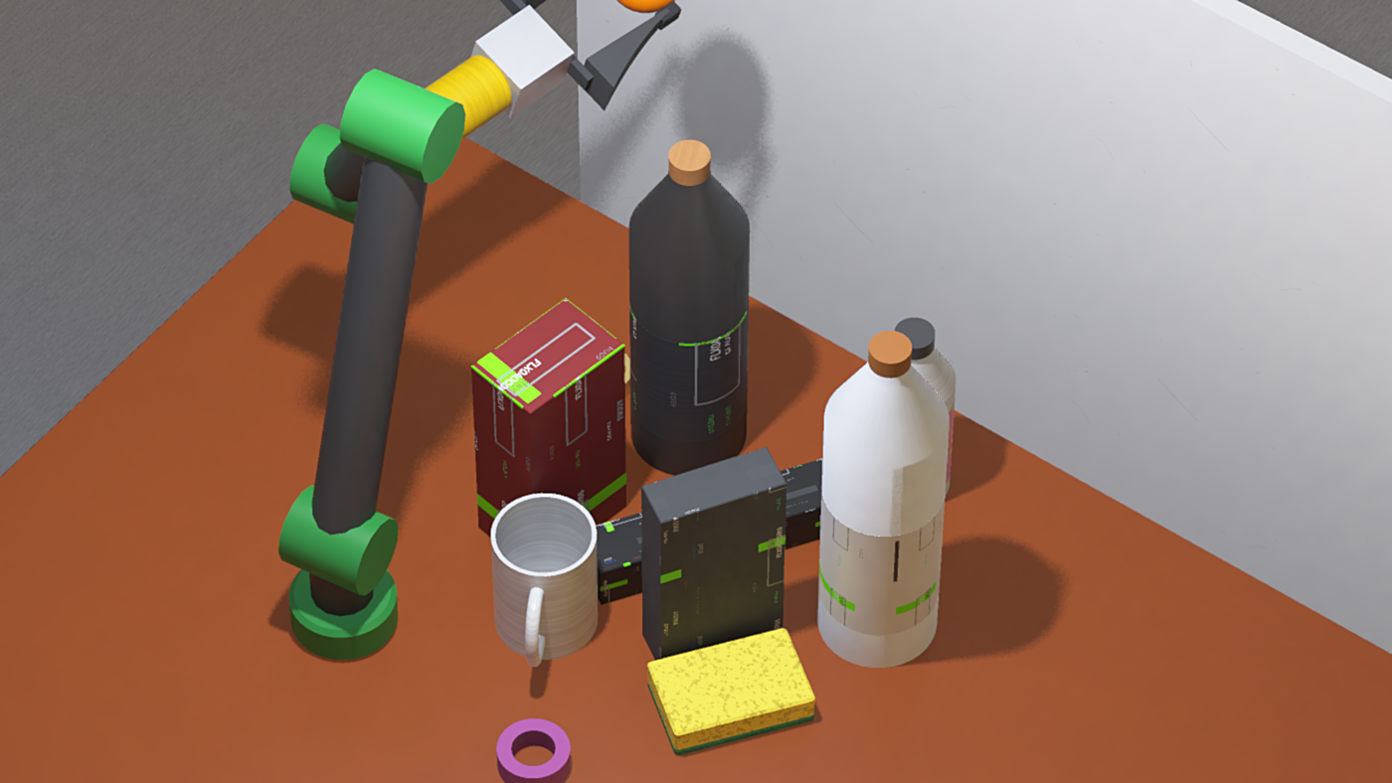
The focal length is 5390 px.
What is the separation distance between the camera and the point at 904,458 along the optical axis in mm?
3761

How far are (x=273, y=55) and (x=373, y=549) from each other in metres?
1.433

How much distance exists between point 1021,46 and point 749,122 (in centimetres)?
36.2

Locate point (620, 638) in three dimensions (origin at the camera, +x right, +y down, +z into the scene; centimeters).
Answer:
(-5.5, 18.2, 395.7)

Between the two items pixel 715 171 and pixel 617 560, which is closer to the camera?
pixel 617 560

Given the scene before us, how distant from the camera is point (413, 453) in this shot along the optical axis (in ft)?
13.350

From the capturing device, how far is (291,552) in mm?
3881

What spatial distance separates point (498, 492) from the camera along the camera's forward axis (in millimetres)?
3962

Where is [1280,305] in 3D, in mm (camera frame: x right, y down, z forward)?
(454, -67, 4183)

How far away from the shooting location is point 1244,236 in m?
4.156

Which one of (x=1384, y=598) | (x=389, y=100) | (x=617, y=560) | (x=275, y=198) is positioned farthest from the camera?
(x=275, y=198)

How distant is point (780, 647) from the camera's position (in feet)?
12.854

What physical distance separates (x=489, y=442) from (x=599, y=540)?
114 millimetres

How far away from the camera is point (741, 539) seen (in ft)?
12.645

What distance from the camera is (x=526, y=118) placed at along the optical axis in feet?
16.964

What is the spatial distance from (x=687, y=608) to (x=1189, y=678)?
14.69 inches

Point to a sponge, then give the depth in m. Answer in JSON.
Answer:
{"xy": [731, 692], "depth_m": 3.892}

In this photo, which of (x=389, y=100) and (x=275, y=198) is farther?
(x=275, y=198)
